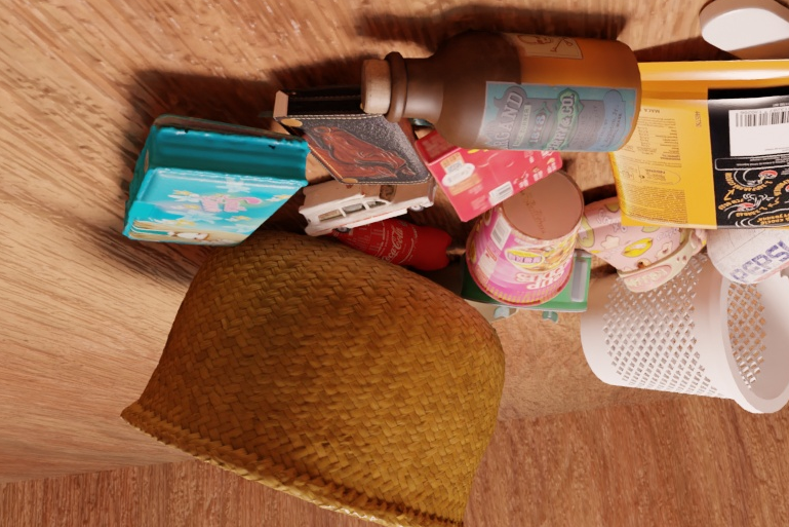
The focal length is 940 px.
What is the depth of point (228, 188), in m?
0.627
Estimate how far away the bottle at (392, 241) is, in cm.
83.6
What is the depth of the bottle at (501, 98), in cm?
54.4
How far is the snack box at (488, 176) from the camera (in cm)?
66.0
